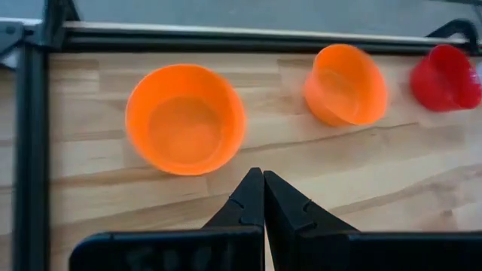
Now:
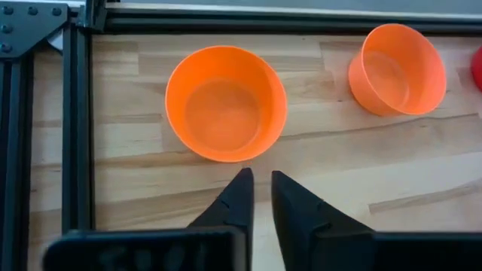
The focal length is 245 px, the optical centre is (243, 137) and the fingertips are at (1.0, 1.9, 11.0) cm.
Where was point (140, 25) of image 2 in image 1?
[101, 44]
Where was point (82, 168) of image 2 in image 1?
[36, 188]
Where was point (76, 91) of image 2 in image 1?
[31, 109]
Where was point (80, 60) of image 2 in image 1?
[36, 78]
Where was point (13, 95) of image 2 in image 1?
out of view
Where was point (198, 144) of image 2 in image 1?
[161, 159]
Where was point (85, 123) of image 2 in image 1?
[41, 141]
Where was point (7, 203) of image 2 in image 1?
out of view
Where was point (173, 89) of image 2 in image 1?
[134, 107]
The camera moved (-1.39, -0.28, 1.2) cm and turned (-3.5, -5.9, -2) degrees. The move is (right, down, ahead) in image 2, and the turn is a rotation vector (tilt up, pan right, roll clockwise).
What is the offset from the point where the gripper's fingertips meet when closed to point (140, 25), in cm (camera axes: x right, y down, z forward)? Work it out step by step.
Same point in image 1: (101, 44)
Lens distortion: small
Without the rotation = (101, 44) rotated by (3.5, 5.9, 2) degrees = (133, 27)
Disparity in x = 133 - 140 = -7 px, too small to triangulate
Depth ≈ 27.7 cm
Right of the camera = (x - centre x) × depth / focal length = (140 - 243) × 27.7 / 245 = -11.6 cm
Down from the camera = (y - centre y) × depth / focal length = (25 - 137) × 27.7 / 245 = -12.7 cm
From the fingertips = (right, down, depth) - fingertips = (-11.6, -12.7, 27.7) - (1.0, 1.9, 11.0) = (-12.6, -14.6, 16.7) cm
Would closing now pinch that exact spot? no
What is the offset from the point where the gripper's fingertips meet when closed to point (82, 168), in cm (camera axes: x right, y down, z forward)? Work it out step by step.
Same point in image 1: (36, 188)
Lens distortion: small
Without the rotation = (36, 188) rotated by (3.5, 5.9, 2) degrees = (76, 163)
Disparity in x = 76 - 82 = -6 px, too small to triangulate
Depth ≈ 22.9 cm
Right of the camera ≈ -15.2 cm
Down from the camera ≈ 2.9 cm
From the fingertips = (right, down, depth) - fingertips = (-15.2, 2.9, 22.9) - (1.0, 1.9, 11.0) = (-16.2, 1.0, 11.9) cm
Would closing now pinch that exact spot? no
